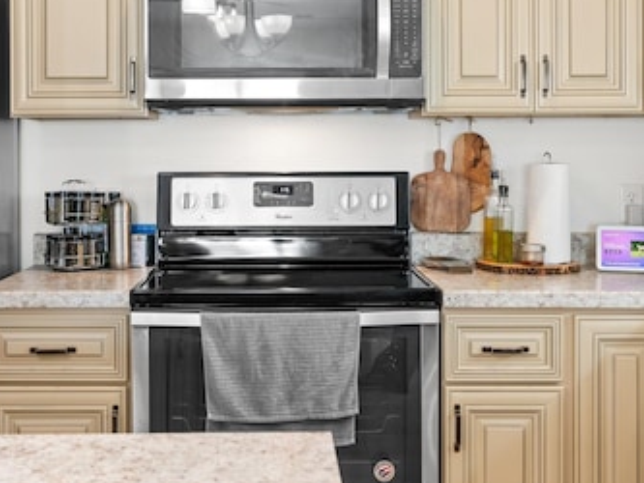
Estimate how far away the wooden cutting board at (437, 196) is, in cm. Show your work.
Edge pixels: (440, 149), (440, 233)
Physical size: about 27.7 cm
Apparent size = 233 - 149 = 84 px
Focal length: about 840 px
Depth = focal length * physical size / apparent size = 840 * 27.7 / 84 = 277.0 cm
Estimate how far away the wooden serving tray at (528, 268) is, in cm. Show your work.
Edge pixels: (475, 266), (580, 270)
Physical size: about 31.8 cm
Apparent size = sqrt((580 - 475)^2 + (270 - 266)^2) = 105 px
Depth = focal length * physical size / apparent size = 840 * 31.8 / 105 = 254.4 cm
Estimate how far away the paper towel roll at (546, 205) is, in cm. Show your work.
Edge pixels: (547, 158), (549, 264)
Physical size: about 32.8 cm
Apparent size = sqrt((549 - 547)^2 + (264 - 158)^2) = 106 px
Depth = focal length * physical size / apparent size = 840 * 32.8 / 106 = 259.9 cm
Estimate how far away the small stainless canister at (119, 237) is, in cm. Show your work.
Edge pixels: (119, 196), (119, 269)
Physical size: about 23.5 cm
Apparent size = 269 - 196 = 73 px
Depth = focal length * physical size / apparent size = 840 * 23.5 / 73 = 270.4 cm
